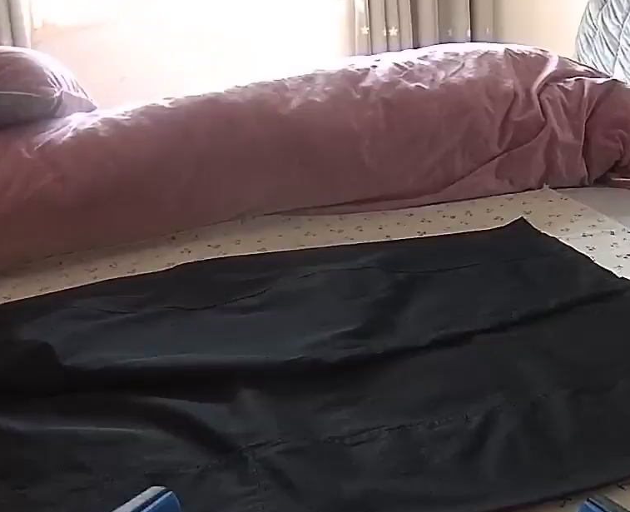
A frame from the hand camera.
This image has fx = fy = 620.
Tell me which of the spot at column 141, row 209 and the spot at column 496, row 32 sits nearer to the lens.
Answer:
spot at column 141, row 209
How far away does the spot at column 126, row 190 sit from the point where this was shot? Report lengths in millimeters. Roughly is fine. Just the number.
Answer:
764
I need to know: is the spot at column 399, row 61 nearer the camera than the spot at column 161, row 461 is? Yes or no?
Answer:
no
Does the camera see the spot at column 282, row 95 at a greater distance than the spot at column 152, row 23? Yes or no?
Answer:
no
